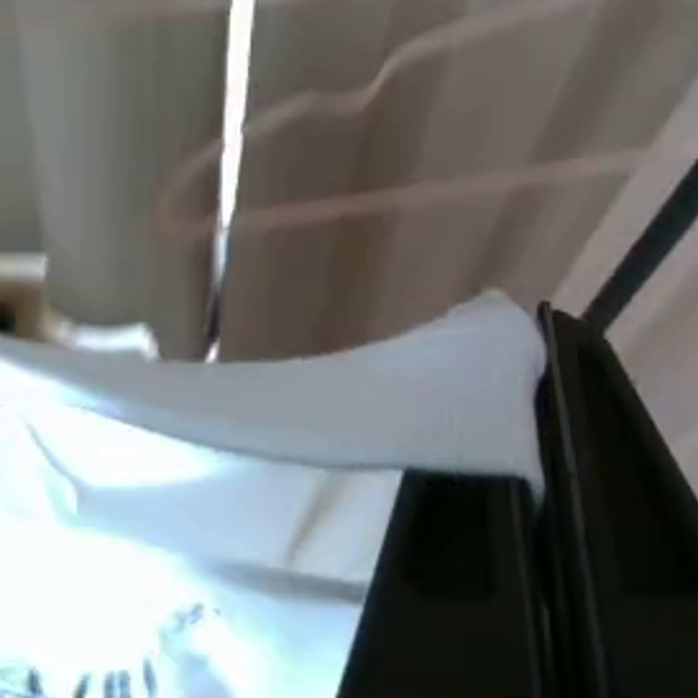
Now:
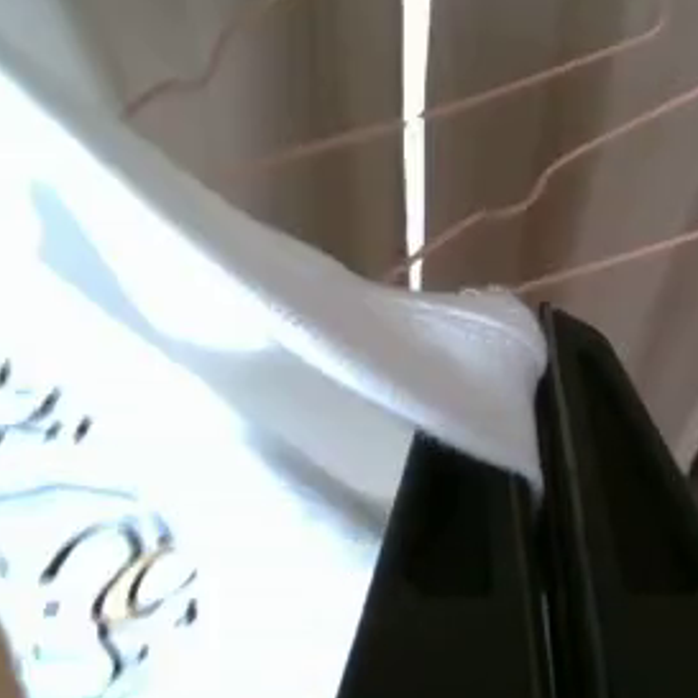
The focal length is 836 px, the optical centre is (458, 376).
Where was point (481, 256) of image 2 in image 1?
[305, 164]
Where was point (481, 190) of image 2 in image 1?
[319, 92]
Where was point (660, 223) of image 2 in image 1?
[501, 155]
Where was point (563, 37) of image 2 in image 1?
out of view
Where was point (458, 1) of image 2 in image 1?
out of view
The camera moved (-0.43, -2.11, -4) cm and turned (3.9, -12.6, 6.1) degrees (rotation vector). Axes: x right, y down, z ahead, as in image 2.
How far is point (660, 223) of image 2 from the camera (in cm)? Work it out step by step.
In image 1: (501, 155)
Lens distortion: small
Without the rotation = (501, 155) rotated by (-3.9, 12.6, -6.1) degrees = (666, 195)
Disparity in y = 195 - 223 = -28 px
Pixels from centre = 195 - 376 = -181 px
Depth = (focal length × move down - pixels from centre × move ahead) / disparity = (836 × (-2.11) - (-181) × (-4)) / (-28) = (-1763.96 - 724) / (-28) = -2487.96 / (-28) = 88.9 cm
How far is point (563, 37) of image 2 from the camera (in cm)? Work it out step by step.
In image 1: out of view, so can't triangulate
Depth by eye ≈ 74.7 cm
